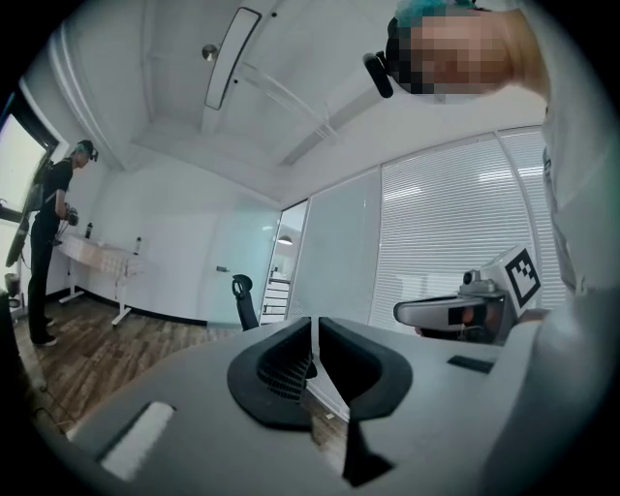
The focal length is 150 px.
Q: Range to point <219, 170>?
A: The depth is 2.16 meters.
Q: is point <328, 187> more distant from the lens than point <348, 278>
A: yes
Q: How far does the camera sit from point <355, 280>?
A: The depth is 1.24 meters.
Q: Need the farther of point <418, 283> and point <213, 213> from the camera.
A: Point <213, 213> lies farther out.
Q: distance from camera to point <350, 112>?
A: That's 1.72 meters.
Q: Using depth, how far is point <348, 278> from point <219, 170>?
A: Looks like 2.69 meters.
